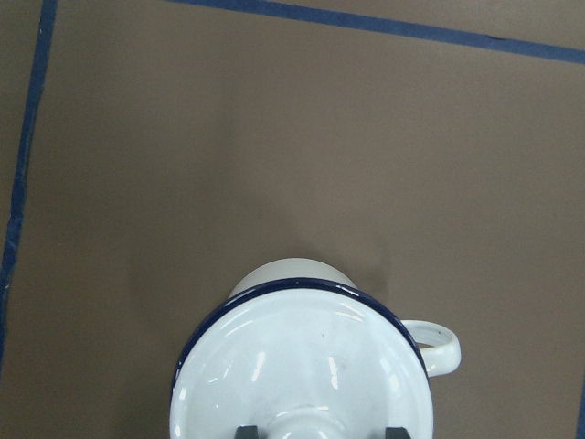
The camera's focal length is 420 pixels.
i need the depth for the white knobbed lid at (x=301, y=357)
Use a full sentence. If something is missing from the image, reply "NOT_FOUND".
The white knobbed lid at (x=301, y=357) has a depth from the camera of 6 in.
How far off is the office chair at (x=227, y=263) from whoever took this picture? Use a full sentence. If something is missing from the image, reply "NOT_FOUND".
NOT_FOUND
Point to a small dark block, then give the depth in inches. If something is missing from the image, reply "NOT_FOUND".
NOT_FOUND
